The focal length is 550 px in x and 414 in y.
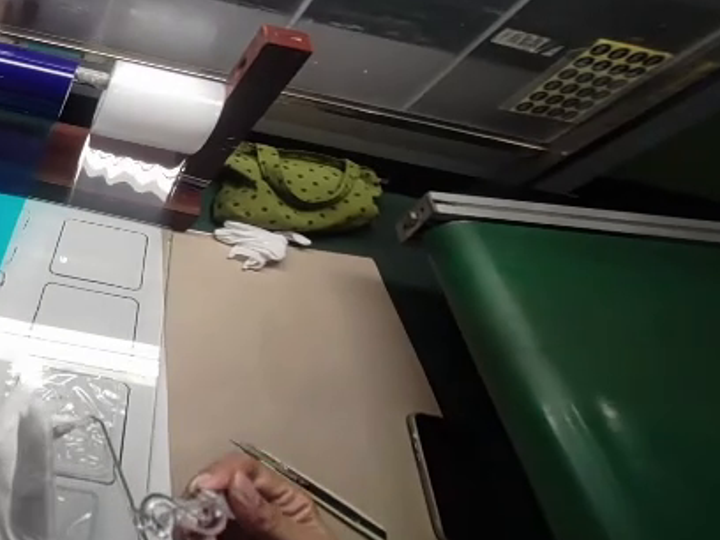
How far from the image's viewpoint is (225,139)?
652 millimetres

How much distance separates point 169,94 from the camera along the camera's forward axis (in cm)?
56.3

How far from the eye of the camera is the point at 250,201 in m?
0.769

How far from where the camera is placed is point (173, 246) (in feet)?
2.325

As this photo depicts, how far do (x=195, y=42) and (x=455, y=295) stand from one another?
511 millimetres

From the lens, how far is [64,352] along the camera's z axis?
53.3 centimetres

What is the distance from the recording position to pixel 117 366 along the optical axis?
56.0cm

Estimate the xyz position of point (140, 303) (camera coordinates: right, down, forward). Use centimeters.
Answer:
(-23.1, 6.2, 62.8)

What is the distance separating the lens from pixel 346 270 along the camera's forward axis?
85.6 cm

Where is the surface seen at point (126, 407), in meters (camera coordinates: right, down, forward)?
(-0.212, 0.187, 0.542)

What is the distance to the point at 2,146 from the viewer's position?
21.31 inches

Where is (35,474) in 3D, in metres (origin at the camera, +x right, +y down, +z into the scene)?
(-0.128, 0.121, 0.224)

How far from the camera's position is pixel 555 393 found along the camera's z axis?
1.988 ft

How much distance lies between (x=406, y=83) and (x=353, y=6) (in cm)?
17.0

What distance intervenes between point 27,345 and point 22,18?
21.13 inches

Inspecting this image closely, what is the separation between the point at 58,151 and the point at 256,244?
31.0 centimetres
